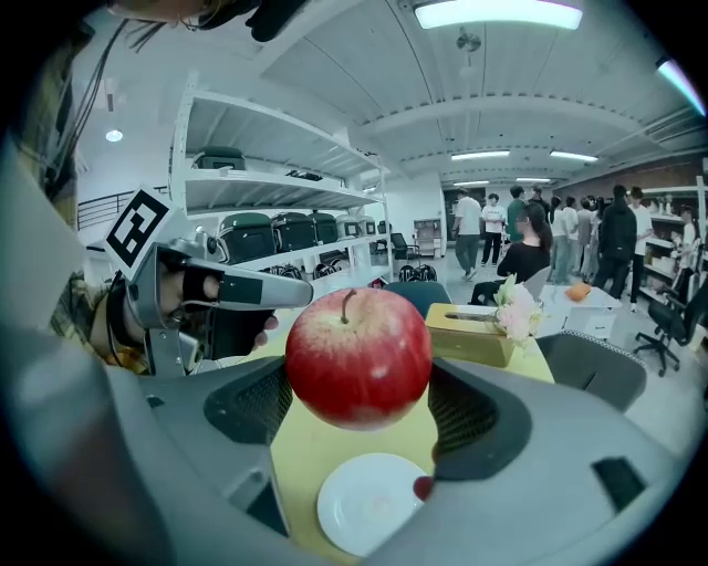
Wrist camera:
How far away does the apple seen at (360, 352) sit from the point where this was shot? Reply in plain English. About 0.06 metres.
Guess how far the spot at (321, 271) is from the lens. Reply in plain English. Roughly 2.25 metres.
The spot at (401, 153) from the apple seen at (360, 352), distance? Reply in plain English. About 4.53 metres apart.
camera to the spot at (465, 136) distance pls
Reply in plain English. That's 2.20 metres.
